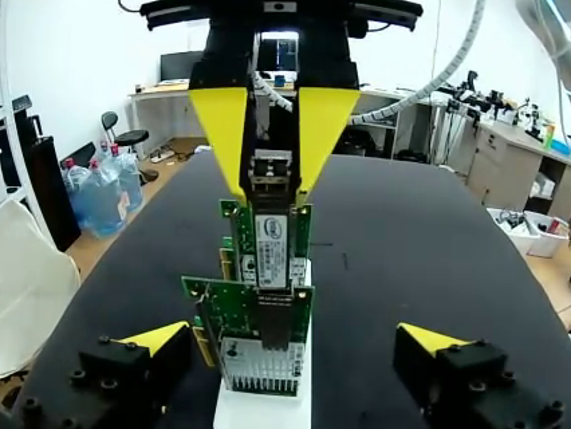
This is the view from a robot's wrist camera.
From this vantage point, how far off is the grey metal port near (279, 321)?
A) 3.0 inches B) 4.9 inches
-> B
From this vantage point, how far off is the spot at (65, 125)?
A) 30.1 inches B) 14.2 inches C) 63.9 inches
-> C
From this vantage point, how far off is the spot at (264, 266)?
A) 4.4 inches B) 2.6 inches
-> A
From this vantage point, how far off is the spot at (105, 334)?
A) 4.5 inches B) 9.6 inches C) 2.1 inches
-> B
